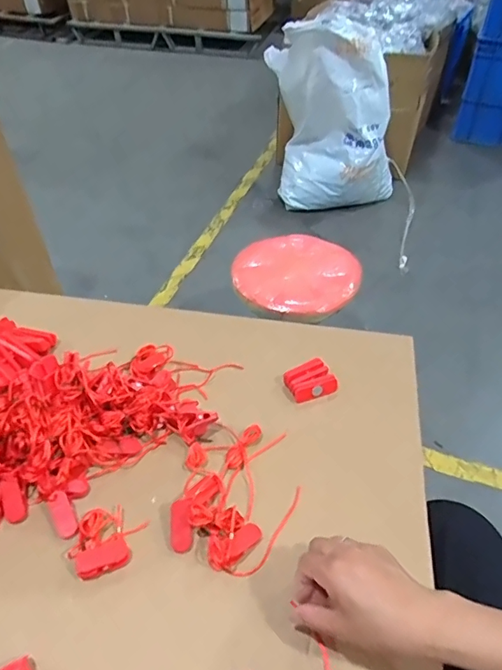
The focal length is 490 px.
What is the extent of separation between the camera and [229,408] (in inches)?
24.82

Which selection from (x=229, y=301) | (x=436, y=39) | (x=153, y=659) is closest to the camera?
(x=153, y=659)

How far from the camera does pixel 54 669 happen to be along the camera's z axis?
43.8 centimetres

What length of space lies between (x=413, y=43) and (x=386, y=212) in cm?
59.6

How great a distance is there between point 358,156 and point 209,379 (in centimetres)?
121.8

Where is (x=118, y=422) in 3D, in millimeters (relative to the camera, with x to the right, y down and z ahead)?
(-155, 102, 577)

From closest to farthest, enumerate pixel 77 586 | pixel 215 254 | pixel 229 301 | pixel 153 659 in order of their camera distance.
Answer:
1. pixel 153 659
2. pixel 77 586
3. pixel 229 301
4. pixel 215 254

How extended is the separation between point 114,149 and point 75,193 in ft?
0.925

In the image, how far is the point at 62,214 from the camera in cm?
188.9

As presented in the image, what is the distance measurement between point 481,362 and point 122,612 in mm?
1328

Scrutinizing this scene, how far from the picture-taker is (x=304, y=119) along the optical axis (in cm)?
166.1

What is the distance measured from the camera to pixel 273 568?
0.490 m

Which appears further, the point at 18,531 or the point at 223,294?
the point at 223,294

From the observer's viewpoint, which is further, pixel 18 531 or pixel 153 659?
pixel 18 531

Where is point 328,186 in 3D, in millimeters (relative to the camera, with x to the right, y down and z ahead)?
(263, -502, 1665)

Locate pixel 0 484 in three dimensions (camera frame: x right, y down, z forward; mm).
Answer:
(-271, 162, 532)

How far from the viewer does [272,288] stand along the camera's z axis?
40.04 inches

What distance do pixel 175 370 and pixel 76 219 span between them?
1.407m

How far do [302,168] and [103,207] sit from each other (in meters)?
0.778

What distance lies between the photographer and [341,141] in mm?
1622

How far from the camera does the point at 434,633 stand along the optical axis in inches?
14.56

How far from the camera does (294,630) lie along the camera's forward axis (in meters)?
0.456

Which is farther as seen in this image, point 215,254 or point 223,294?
point 215,254
